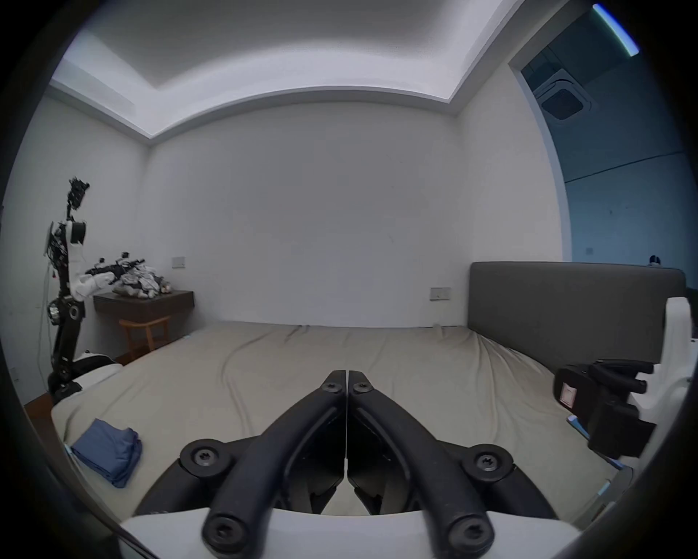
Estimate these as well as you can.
What is the distance between the camera and the spot at (474, 260)?
(A) 8.2ft (B) 4.7ft
=> (B)
depth from camera for the spot at (452, 130)
(A) 4.5ft (B) 8.8ft (C) 3.2ft (D) 6.3ft
=> (A)
What's the distance to the spot at (301, 334) from the camera position?
(A) 4.2ft (B) 2.5ft (C) 12.1ft (D) 7.2ft
=> (A)
Between the spot at (452, 130) and the spot at (313, 163), how far is it?
(A) 2.0ft (B) 4.1ft
=> (B)
